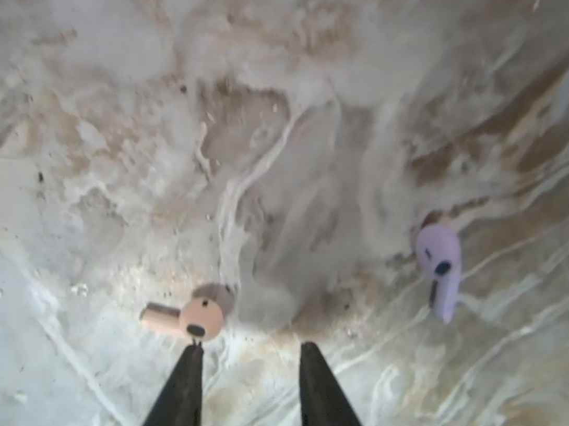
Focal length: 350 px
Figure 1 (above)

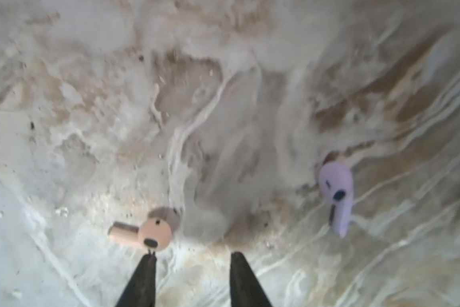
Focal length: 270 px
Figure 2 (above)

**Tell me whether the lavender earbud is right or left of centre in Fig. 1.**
right

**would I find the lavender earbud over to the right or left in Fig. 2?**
right

